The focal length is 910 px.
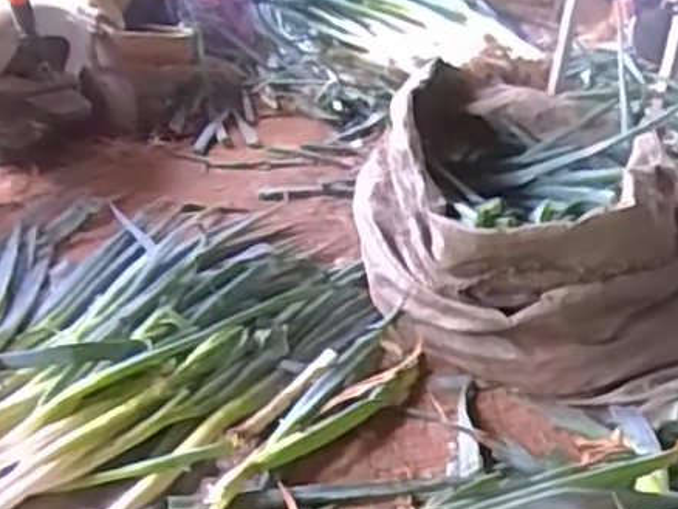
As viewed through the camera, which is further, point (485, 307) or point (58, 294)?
point (58, 294)

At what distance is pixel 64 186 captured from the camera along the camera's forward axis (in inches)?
79.90

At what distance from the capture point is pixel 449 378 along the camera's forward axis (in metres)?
1.534

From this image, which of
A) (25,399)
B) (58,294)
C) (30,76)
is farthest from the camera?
(30,76)

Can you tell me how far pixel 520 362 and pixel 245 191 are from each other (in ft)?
2.887

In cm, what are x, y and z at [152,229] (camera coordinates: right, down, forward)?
(-38.1, -5.0, 182.8)

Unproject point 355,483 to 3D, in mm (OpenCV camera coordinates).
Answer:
(21, 318, 1259)

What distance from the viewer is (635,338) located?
4.778 feet

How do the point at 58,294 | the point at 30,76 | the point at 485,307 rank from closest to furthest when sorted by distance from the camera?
the point at 485,307, the point at 58,294, the point at 30,76

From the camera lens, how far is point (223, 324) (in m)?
1.491

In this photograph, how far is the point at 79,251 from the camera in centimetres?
178.5

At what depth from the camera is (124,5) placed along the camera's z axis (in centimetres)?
251.2

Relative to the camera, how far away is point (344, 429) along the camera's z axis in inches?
51.92

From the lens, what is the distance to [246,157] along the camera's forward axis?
233.7 cm

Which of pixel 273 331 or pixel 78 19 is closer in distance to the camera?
pixel 273 331

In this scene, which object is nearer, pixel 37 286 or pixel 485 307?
pixel 485 307

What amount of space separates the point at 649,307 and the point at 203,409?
0.708 m

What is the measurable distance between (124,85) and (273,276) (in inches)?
34.20

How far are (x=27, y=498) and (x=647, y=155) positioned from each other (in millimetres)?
1076

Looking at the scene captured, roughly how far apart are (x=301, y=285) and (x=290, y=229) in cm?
29.8

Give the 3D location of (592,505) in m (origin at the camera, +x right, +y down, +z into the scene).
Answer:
(0.270, 0.271, 0.997)

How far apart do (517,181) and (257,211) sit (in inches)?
23.67

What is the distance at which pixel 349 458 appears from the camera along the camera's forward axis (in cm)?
135.1
